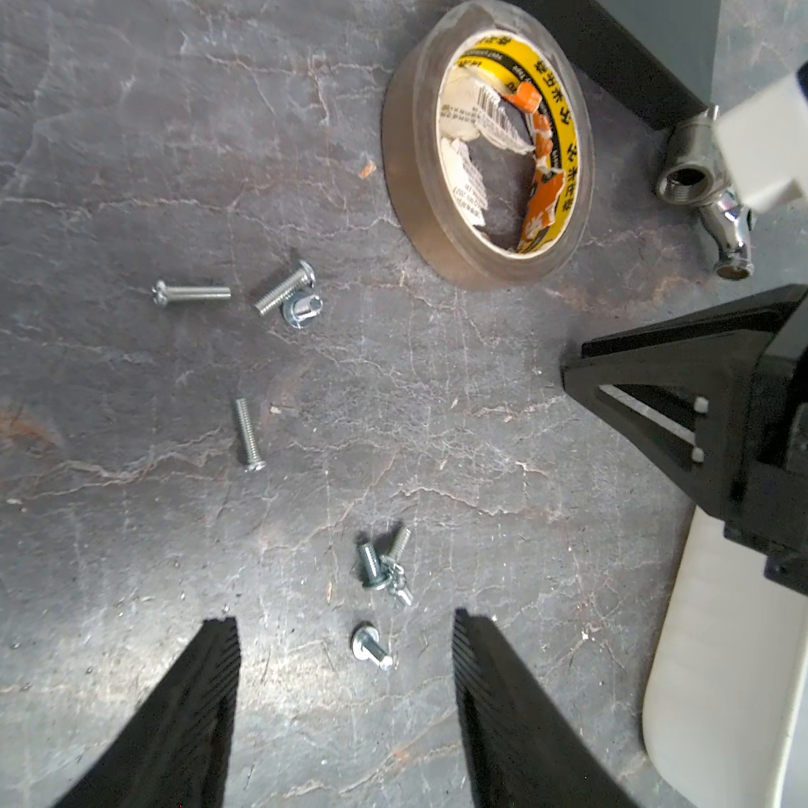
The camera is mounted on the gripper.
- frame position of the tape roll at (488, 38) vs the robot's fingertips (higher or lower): higher
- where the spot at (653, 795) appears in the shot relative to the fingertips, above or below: below
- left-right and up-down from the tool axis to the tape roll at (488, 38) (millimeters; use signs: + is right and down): 56, -123
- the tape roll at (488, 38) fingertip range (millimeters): 199
